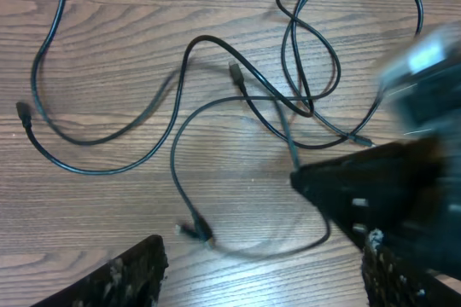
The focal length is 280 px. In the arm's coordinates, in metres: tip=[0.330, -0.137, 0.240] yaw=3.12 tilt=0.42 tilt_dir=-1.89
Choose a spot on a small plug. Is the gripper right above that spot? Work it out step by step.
Small plug: pixel (23, 107)
Where the gripper would land: (241, 170)
Gap right in the image ~ -0.245 m
Gap up in the image ~ 0.072 m
Image right, in the arm's axes = (cos(yaw), sin(yaw)) = (cos(3.12), sin(3.12)) = (-1.000, 0.022)
Image up, in the arm's axes = (-sin(yaw), cos(yaw)) = (-0.022, -1.000)
Move = gap right * image right + gap up * image up = -0.245 * (-1.000, 0.022) + 0.072 * (-0.022, -1.000) = (0.243, -0.077) m
Goal = tip + move = (0.330, -0.137) + (0.243, -0.077) = (0.573, -0.214) m
Distance to move = sqrt(0.243**2 + (-0.077)**2) = 0.255 m
Lined up (within 0.02 m)? 0.255 >= 0.02, so no
